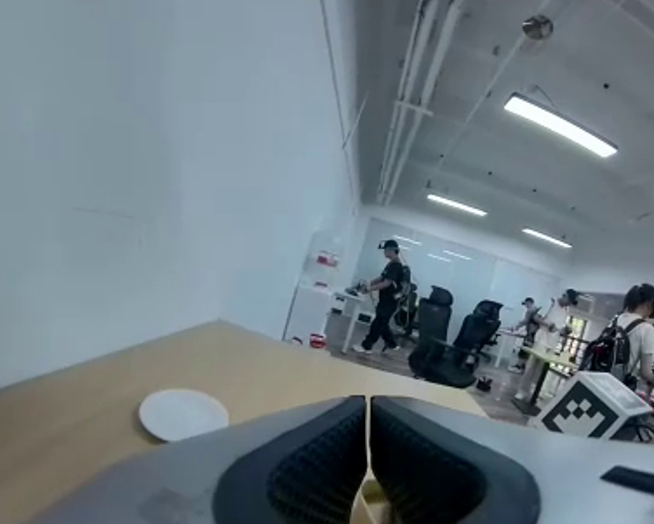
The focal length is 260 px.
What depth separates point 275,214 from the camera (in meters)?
1.251

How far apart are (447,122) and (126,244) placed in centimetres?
394.3

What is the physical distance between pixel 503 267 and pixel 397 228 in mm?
1963

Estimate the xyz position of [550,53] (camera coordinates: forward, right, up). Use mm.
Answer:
(1506, 1960, 1959)

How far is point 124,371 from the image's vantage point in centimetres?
44.3

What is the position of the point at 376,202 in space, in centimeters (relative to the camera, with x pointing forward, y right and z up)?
(434.3, 83.1, 101.4)

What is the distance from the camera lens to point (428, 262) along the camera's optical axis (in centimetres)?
413.3

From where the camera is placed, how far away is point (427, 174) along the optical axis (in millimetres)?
4189

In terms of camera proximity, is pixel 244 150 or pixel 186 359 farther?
pixel 244 150

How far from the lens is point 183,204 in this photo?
63.0cm

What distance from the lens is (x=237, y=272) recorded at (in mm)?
1033

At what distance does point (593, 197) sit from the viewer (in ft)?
9.754

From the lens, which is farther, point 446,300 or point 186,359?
point 446,300

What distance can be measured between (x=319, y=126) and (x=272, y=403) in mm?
1385

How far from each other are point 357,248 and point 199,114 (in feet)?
12.766

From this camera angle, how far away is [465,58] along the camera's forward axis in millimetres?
2068

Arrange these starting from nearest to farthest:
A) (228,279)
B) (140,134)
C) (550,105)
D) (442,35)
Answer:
1. (140,134)
2. (228,279)
3. (442,35)
4. (550,105)

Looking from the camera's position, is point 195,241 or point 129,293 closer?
point 129,293

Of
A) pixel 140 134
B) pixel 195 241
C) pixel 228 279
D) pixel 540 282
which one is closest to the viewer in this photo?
pixel 140 134

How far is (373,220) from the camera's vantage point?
4.349 metres

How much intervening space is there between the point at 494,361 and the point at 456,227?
264.2 centimetres

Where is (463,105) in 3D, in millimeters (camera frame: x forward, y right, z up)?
(2751, 1663, 2002)

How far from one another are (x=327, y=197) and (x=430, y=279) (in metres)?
2.701
